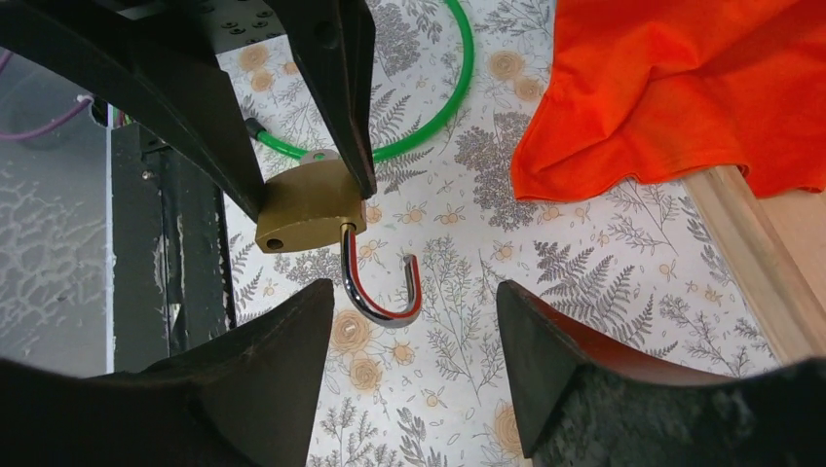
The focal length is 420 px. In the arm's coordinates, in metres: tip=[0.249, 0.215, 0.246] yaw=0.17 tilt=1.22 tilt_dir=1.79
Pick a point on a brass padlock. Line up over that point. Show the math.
Brass padlock: pixel (314, 203)
Spot straight below the gripper: (452, 349)
Gap right in the picture: about -0.045 m
Gap up in the picture: about 0.041 m
Picture right, in the arm's axes = (cos(yaw), sin(yaw)) = (cos(0.17), sin(0.17)) = (0.986, 0.169)
Picture up, in the arm's axes = (-sin(yaw), cos(yaw)) = (-0.169, 0.986)
Move = gap right * picture right + gap up * picture up = -0.045 * (0.986, 0.169) + 0.041 * (-0.169, 0.986) = (-0.051, 0.033) m
Target = tip + move = (0.249, 0.215) + (-0.051, 0.033) = (0.198, 0.248) m
Distance to move = sqrt((-0.051)^2 + 0.033^2) = 0.061 m
Lined up before the move (within 0.02 m)? 0.061 >= 0.02, so no
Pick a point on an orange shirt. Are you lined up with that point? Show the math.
Orange shirt: pixel (687, 91)
Spot straight below the gripper: (452, 349)
Gap right in the picture: about 0.213 m
Gap up in the picture: about 0.207 m
Picture right, in the arm's axes = (cos(yaw), sin(yaw)) = (cos(0.17), sin(0.17)) = (0.986, 0.169)
Picture up, in the arm's axes = (-sin(yaw), cos(yaw)) = (-0.169, 0.986)
Move = gap right * picture right + gap up * picture up = 0.213 * (0.986, 0.169) + 0.207 * (-0.169, 0.986) = (0.175, 0.240) m
Target = tip + move = (0.249, 0.215) + (0.175, 0.240) = (0.424, 0.455) m
Distance to move = sqrt(0.175^2 + 0.240^2) = 0.297 m
Lined up (within 0.02 m)? 0.297 >= 0.02, so no
